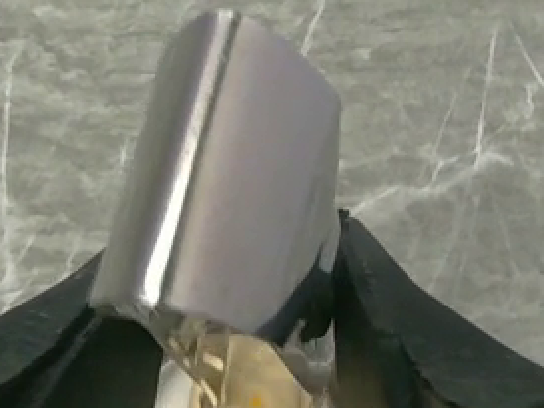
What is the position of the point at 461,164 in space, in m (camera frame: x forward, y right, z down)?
(0.455, 0.110, -0.024)

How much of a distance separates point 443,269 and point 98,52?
233 mm

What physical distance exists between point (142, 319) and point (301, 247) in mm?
26

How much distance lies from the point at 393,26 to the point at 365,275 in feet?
1.306

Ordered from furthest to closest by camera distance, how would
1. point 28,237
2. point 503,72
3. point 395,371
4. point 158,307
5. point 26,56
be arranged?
point 503,72
point 26,56
point 28,237
point 158,307
point 395,371

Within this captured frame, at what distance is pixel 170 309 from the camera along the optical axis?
0.101 meters

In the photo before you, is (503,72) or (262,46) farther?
(503,72)

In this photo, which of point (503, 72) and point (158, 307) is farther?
point (503, 72)

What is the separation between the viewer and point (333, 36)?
479 mm

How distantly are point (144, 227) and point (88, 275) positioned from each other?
0.042 feet

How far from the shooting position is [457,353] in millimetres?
84

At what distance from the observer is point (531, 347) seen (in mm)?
419

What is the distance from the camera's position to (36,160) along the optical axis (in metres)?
0.428

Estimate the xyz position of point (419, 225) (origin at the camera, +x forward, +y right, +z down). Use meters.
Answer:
(0.438, 0.082, 0.012)

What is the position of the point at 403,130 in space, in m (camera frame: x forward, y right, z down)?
(0.459, 0.077, -0.044)

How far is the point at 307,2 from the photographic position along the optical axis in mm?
486

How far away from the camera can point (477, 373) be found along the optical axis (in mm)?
78

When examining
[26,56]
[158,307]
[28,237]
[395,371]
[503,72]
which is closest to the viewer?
[395,371]

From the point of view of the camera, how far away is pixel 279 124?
0.375ft

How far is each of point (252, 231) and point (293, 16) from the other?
0.392m

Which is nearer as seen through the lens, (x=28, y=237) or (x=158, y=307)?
(x=158, y=307)

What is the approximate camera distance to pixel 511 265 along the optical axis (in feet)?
1.427

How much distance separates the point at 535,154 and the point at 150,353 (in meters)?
0.382
